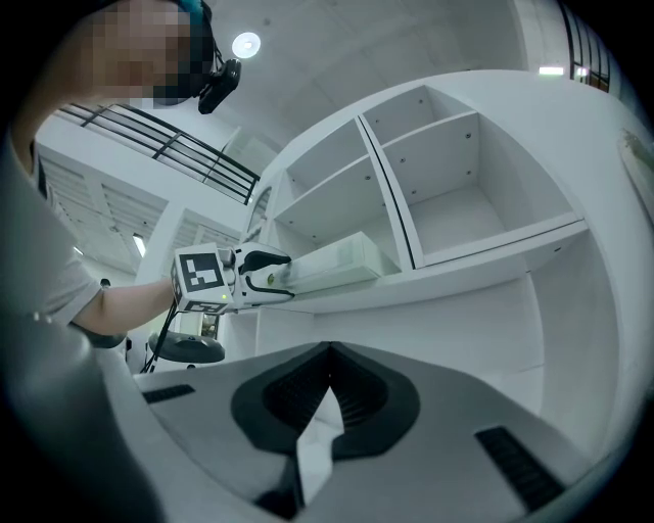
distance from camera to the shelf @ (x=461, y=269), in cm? 16.1cm.
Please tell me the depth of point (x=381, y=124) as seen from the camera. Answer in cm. 46.0cm.
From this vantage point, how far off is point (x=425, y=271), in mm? 189mm.
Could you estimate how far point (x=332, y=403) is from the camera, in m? 0.393m.
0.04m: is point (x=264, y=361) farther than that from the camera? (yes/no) Yes.
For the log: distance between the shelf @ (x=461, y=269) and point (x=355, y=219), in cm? 43.2cm.
